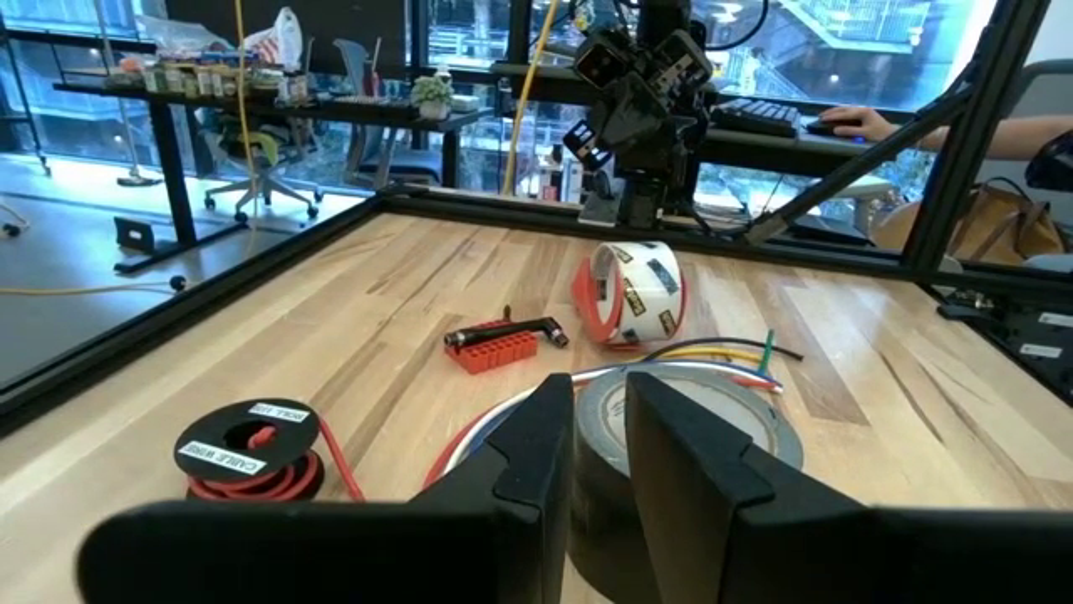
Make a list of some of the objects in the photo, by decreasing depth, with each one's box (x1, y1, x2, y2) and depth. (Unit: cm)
- office chair: [201, 117, 324, 223], 334.1 cm
- office chair: [334, 39, 443, 190], 306.5 cm
- black desk: [54, 82, 493, 273], 248.8 cm
- potted plant: [411, 77, 453, 121], 193.9 cm
- brown leather bag: [870, 178, 1070, 265], 119.7 cm
- black keyboard: [713, 99, 800, 138], 101.3 cm
- red plastic block: [444, 320, 538, 374], 42.2 cm
- white packing tape roll: [573, 242, 686, 344], 41.4 cm
- colored wire: [439, 361, 781, 475], 34.2 cm
- colored wire: [188, 419, 365, 502], 28.3 cm
- black cable spool: [173, 399, 325, 500], 27.0 cm
- black cable spool: [568, 366, 803, 604], 23.8 cm

